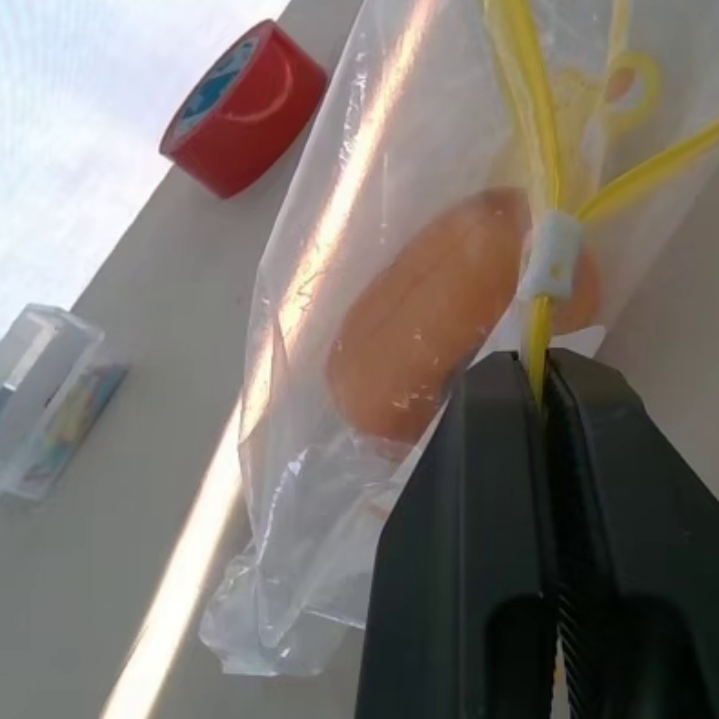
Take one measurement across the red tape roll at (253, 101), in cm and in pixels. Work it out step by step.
True size ≈ 10.5 cm
Endpoints: (193, 174), (299, 47)
Size in the image = √((299 - 193)² + (174 - 47)²) = 165 px
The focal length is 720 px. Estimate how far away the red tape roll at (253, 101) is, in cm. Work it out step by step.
Depth = focal length · true size / size in the image = 720 · 10.5 / 165 = 45.8 cm
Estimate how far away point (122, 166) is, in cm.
80.1
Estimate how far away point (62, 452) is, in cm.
39.4
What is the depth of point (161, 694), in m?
0.220
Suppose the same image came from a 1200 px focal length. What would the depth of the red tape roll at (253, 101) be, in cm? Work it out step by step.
Depth = focal length · true size / size in the image = 1200 · 10.5 / 165 = 76.4 cm
